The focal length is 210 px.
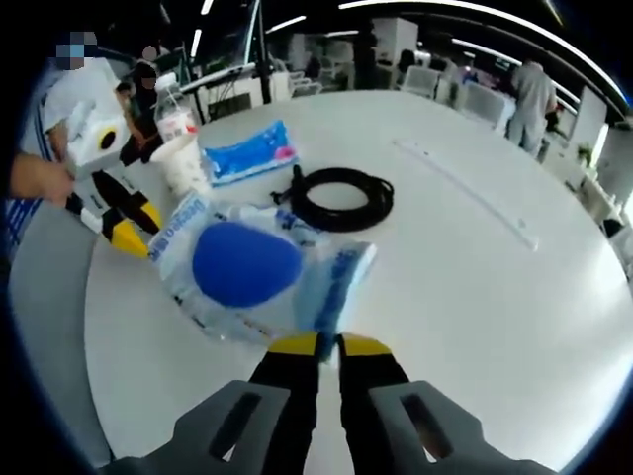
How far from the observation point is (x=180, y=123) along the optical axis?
0.19 m

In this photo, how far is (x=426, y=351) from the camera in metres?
0.12

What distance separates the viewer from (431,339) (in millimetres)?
130

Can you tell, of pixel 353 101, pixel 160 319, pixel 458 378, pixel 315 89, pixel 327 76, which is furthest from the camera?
pixel 327 76

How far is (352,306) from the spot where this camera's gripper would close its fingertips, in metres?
0.03

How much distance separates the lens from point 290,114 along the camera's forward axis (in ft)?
1.46

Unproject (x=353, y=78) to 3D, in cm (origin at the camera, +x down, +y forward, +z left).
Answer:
(-282.3, 282.4, -45.7)

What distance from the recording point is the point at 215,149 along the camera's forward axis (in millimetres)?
249

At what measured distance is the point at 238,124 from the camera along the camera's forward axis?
42.5 centimetres

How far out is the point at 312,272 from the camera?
161 mm

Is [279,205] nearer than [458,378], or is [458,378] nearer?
[458,378]

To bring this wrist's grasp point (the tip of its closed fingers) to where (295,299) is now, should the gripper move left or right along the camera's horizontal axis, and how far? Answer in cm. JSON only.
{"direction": "left", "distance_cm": 3.4}

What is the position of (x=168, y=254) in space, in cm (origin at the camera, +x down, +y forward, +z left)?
(1.4, 16.5, 15.8)

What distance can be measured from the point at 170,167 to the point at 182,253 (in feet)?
0.32

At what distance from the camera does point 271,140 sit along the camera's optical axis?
27.9cm

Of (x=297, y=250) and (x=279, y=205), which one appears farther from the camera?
(x=279, y=205)

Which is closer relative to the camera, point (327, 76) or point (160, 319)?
point (160, 319)

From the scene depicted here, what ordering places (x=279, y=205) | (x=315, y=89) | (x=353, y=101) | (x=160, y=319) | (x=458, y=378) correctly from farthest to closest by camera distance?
1. (x=315, y=89)
2. (x=353, y=101)
3. (x=279, y=205)
4. (x=160, y=319)
5. (x=458, y=378)

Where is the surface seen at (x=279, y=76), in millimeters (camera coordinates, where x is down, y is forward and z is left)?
(-1434, 1380, 417)

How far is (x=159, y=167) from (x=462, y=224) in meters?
0.35

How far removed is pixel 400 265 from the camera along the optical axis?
173 mm

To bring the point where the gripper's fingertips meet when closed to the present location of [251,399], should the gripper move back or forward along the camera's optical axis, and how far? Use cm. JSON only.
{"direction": "back", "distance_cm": 7.8}

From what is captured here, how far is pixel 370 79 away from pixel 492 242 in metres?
3.53

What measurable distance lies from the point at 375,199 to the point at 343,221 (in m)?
0.05

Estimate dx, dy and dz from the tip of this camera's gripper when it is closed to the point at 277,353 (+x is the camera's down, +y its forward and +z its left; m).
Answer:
(-0.006, -0.046, 0.033)

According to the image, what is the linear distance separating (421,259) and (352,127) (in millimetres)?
319

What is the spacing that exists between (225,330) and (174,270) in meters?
0.09
